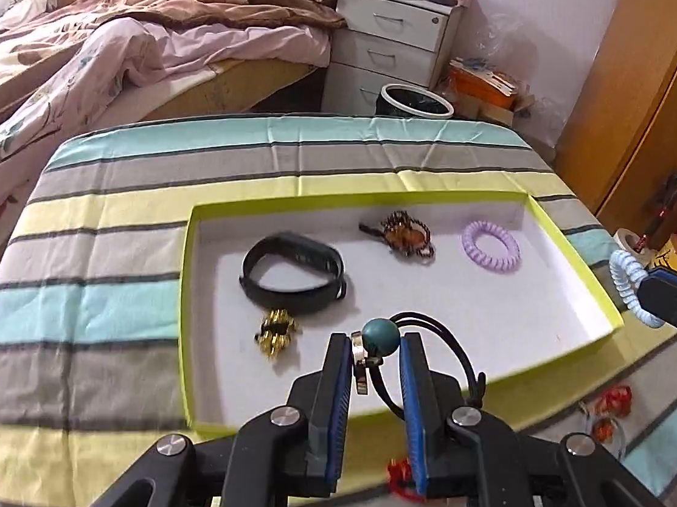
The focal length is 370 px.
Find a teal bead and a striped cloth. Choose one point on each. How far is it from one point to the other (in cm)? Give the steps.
Teal bead: pixel (380, 336), depth ≈ 12.1 cm
Striped cloth: pixel (72, 383), depth ≈ 14.7 cm
Gap in the image plane ≈ 17.9 cm
Depth gap = 14.7 − 12.1 = 2.6 cm
Straight-line distance = √(gap in the image plane² + depth gap²) = √(17.9² + 2.6²) = 18.1 cm
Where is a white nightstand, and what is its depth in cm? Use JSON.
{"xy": [397, 39], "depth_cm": 114.1}
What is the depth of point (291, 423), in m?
0.076
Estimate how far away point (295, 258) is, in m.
0.246
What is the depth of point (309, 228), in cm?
26.8
